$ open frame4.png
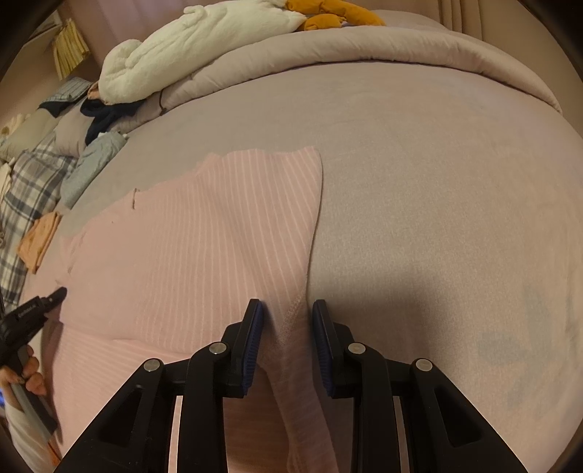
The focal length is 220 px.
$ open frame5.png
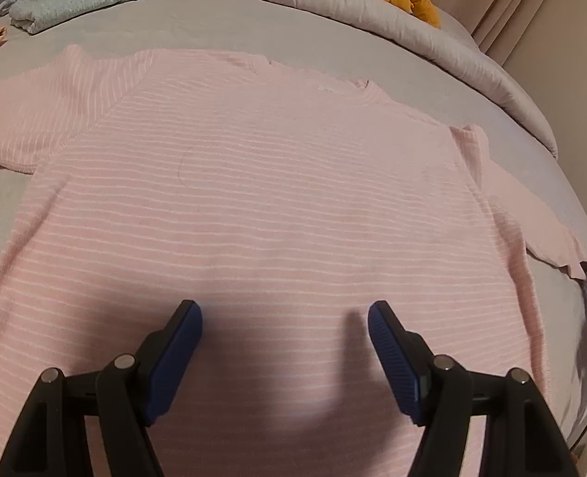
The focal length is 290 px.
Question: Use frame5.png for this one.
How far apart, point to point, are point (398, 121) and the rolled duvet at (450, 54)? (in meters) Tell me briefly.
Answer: The distance of point (398, 121) from the rolled duvet at (450, 54) is about 0.389 metres.

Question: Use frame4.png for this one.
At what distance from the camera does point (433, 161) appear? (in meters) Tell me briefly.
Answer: The z-distance from the camera to point (433, 161) is 0.109 metres.

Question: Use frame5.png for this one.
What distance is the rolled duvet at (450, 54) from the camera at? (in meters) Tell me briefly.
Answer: Looking through the camera, the rolled duvet at (450, 54) is about 0.412 metres away.

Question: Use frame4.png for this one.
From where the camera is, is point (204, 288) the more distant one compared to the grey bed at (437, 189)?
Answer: Yes

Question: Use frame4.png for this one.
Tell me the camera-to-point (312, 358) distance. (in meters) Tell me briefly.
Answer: The camera is separated from point (312, 358) by 0.091 metres.

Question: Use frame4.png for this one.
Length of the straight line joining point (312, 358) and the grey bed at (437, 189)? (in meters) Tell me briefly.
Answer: The actual distance between point (312, 358) and the grey bed at (437, 189) is close to 0.107 metres.

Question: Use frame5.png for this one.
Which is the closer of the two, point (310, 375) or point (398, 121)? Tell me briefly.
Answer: Comparing point (310, 375) and point (398, 121), the smaller distance from the camera belongs to point (310, 375).

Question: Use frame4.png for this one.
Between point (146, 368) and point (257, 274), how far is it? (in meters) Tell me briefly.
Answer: Going straight from point (257, 274) to point (146, 368) covers 0.071 metres.

